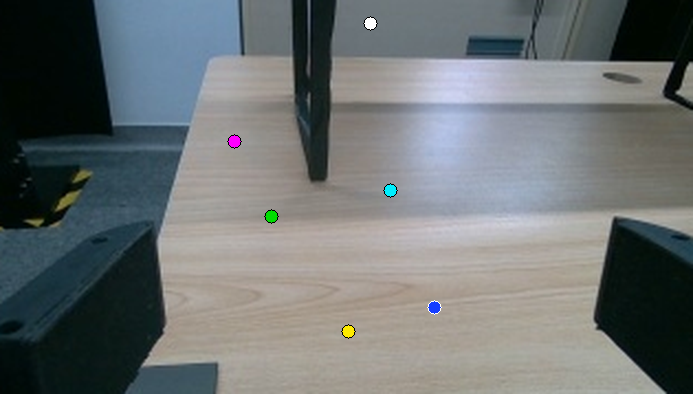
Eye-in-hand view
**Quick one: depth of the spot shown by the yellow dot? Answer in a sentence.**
Its depth is about 8.9 in.

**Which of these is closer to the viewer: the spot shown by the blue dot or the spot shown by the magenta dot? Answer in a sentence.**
The nearer one is the spot shown by the blue dot.

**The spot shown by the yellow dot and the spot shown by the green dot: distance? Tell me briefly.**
Just about 4.3 in.

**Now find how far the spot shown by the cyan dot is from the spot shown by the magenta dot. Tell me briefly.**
5.8 in

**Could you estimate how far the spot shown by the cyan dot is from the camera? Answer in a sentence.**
The camera is 13.8 in from the spot shown by the cyan dot.

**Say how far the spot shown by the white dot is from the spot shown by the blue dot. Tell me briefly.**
Just about 65.0 in.

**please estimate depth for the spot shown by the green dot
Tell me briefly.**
Maybe 12.1 in.

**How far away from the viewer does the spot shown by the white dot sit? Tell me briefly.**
68.7 in.

